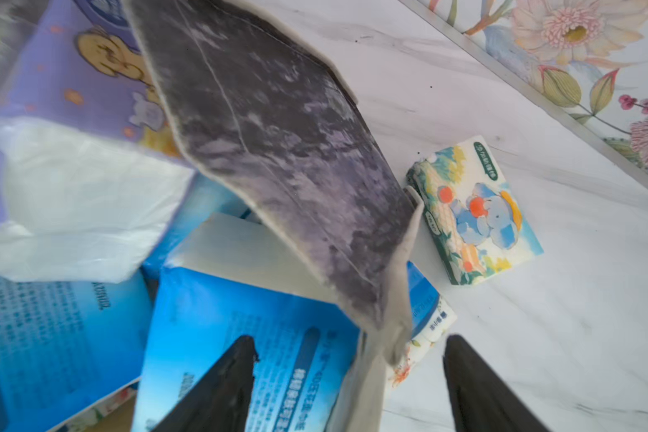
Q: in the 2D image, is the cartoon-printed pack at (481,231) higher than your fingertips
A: yes
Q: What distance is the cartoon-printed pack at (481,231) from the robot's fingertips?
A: approx. 24.5 cm
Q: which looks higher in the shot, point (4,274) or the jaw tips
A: point (4,274)
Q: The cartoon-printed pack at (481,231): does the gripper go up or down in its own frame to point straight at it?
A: down
